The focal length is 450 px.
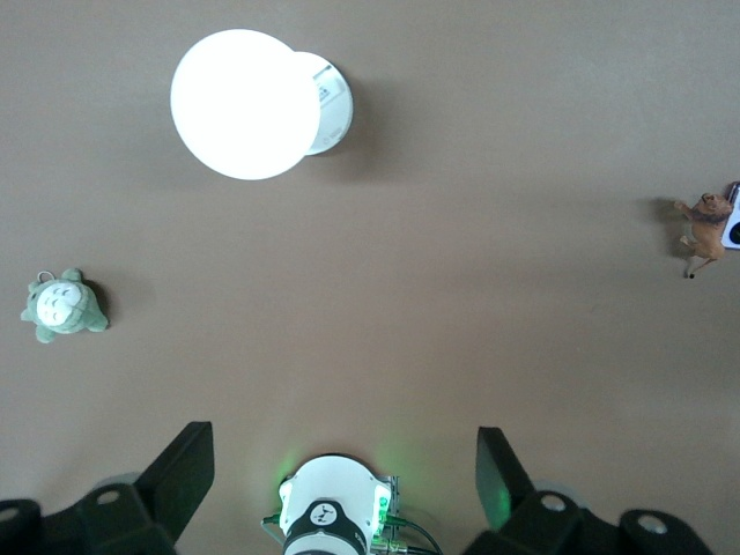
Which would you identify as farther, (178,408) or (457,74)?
(178,408)

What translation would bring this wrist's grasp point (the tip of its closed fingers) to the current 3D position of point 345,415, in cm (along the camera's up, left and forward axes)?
(-15.1, 3.5, 55.3)

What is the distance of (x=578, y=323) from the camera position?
646 mm

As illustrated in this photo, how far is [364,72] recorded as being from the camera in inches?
21.72

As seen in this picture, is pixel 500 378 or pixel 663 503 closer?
pixel 500 378

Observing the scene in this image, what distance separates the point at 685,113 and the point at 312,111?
0.475 metres

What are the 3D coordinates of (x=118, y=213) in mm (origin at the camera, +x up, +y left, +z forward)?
(97, 359, 626)

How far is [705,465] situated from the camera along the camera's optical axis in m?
0.715

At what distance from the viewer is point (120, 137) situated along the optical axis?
0.592 m

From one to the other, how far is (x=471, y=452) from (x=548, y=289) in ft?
0.977

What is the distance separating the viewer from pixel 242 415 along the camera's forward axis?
726 millimetres

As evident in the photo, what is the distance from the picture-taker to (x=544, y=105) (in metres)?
0.554

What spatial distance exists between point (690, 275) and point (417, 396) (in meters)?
0.423

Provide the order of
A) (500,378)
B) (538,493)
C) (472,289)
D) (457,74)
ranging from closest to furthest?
(538,493)
(457,74)
(472,289)
(500,378)

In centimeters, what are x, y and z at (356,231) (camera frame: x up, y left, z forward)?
(7.0, 2.3, 61.8)

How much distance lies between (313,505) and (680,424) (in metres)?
0.581

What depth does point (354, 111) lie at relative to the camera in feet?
1.862

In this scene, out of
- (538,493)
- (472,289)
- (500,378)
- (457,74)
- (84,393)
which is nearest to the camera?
(538,493)

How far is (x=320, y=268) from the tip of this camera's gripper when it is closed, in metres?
0.485

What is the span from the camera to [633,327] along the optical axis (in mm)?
644

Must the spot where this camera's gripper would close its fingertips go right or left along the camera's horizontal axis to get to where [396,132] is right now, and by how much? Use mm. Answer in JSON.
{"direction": "right", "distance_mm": 39}

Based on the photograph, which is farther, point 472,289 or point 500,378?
point 500,378

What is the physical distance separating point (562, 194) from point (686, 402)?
0.389 metres

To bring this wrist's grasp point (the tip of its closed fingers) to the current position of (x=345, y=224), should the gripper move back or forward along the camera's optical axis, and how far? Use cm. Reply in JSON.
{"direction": "forward", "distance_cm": 45.2}

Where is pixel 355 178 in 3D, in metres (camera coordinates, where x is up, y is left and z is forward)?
(0.138, 0.024, 0.595)

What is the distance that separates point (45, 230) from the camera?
639 millimetres

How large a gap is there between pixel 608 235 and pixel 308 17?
1.563 ft
